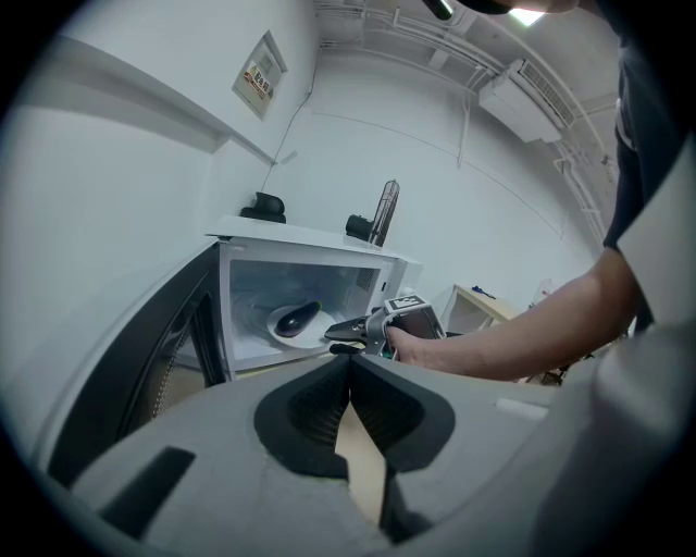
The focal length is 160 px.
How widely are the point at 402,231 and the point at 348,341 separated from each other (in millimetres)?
1563

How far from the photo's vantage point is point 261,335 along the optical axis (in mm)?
303

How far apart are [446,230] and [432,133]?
108.2 cm

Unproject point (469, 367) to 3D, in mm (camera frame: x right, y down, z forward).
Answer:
(141, 108, 151)

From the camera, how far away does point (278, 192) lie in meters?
1.463

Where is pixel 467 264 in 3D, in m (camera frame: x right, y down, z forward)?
(1.450, -0.118, 1.749)

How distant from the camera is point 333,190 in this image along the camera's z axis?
1.499 metres

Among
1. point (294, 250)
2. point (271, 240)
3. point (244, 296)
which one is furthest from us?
point (244, 296)

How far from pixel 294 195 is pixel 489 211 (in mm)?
2260

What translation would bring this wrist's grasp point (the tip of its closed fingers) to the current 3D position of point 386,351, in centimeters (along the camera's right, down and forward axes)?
(4.4, 5.3, 9.9)

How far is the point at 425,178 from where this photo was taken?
1.469 metres

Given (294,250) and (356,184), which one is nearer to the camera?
(294,250)

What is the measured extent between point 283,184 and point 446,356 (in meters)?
1.804

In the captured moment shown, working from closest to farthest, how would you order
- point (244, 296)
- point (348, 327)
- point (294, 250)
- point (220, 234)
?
point (220, 234) < point (294, 250) < point (348, 327) < point (244, 296)

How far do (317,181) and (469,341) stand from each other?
1.701 m

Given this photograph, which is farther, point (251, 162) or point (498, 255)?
point (498, 255)

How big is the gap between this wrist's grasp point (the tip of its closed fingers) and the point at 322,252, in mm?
177

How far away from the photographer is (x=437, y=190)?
150.3cm

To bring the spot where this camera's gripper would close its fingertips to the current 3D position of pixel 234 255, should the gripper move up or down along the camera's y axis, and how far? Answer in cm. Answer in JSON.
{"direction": "up", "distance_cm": 7.7}

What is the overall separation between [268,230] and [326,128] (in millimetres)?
1718

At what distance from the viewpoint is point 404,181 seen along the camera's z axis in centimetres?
147.7

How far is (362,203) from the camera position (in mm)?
1541

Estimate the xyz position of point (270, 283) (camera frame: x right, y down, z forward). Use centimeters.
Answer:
(-24.1, 2.7, 47.7)

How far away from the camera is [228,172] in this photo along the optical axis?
33.64 inches

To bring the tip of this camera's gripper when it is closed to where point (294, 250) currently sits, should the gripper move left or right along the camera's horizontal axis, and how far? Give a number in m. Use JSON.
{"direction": "left", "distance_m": 0.085}

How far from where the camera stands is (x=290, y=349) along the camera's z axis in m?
0.295

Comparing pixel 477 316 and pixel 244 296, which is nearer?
pixel 244 296
